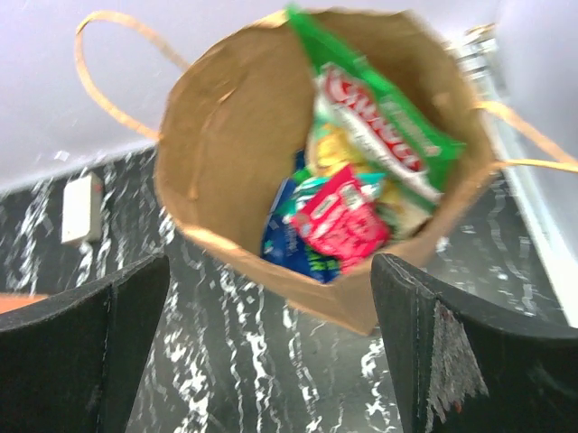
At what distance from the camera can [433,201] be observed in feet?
1.038

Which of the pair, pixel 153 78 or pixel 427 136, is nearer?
pixel 427 136

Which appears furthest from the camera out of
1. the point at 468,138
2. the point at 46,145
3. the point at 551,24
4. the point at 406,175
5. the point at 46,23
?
the point at 46,145

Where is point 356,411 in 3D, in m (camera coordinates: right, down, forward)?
(0.085, 0.244, 0.449)

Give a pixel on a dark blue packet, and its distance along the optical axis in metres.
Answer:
(287, 236), 0.345 metres

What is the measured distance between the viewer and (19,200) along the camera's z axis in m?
0.739

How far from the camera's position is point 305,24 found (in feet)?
0.926

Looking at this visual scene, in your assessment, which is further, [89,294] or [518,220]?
[518,220]

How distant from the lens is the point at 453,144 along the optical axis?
233mm

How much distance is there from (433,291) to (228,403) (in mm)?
480

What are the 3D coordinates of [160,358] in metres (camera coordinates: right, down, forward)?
(-0.199, 0.213, 0.542)

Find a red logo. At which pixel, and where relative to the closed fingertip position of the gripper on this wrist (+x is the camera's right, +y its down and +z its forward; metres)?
[379,118], offset (0.084, -0.102, 0.148)

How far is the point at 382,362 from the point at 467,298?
16.06 inches

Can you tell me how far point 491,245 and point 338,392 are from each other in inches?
11.06

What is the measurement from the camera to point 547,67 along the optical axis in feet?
1.453

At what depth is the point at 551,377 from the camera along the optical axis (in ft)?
0.185

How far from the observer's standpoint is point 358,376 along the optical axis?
0.461 m

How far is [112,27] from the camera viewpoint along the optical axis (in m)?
0.484

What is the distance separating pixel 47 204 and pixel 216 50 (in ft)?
1.955

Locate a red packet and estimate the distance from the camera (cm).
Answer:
[343,221], 34.8 cm
